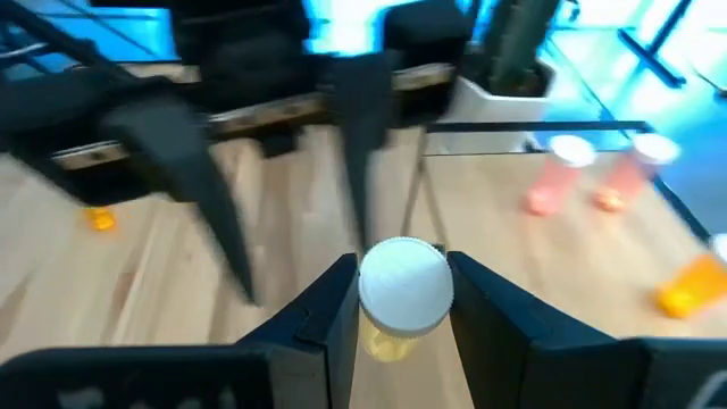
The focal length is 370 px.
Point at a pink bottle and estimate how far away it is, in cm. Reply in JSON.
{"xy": [571, 157], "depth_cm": 24.5}
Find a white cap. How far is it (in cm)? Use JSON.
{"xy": [404, 280], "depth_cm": 9.7}
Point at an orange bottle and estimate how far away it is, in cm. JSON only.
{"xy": [698, 288], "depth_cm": 22.2}
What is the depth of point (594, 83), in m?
2.360
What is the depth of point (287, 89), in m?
0.157
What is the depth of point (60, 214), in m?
0.432
